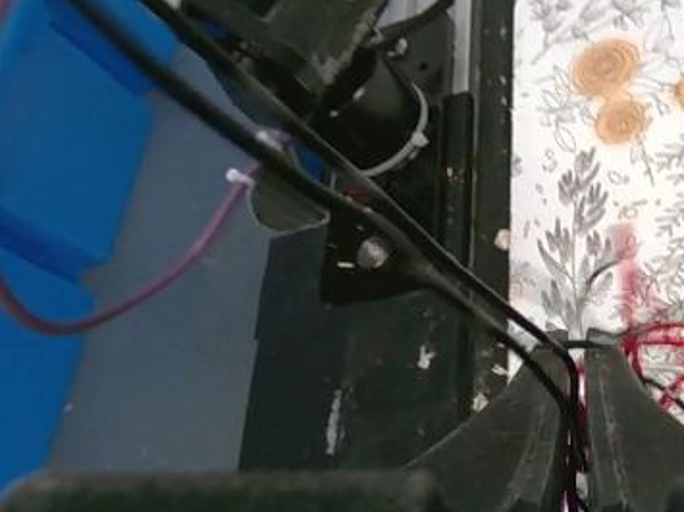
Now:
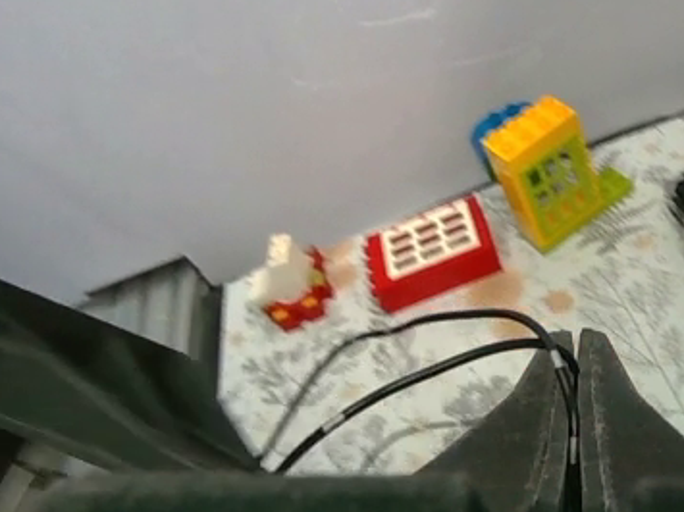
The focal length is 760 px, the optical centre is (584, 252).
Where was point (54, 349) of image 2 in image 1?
moved
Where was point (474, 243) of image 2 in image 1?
out of view
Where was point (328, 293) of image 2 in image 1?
out of view
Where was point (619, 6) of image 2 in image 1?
out of view
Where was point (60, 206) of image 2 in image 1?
out of view
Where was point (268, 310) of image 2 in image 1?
out of view
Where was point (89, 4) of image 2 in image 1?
out of view
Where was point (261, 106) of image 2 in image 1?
out of view
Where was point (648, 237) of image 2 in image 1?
out of view
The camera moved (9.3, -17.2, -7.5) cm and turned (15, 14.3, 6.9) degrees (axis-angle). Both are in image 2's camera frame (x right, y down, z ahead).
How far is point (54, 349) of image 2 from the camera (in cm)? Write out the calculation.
Match in image 1: it moved, so can't triangulate
Depth by eye: about 16.6 cm
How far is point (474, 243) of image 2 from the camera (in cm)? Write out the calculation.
Match in image 1: out of view, so can't triangulate
Depth by eye: about 58.2 cm
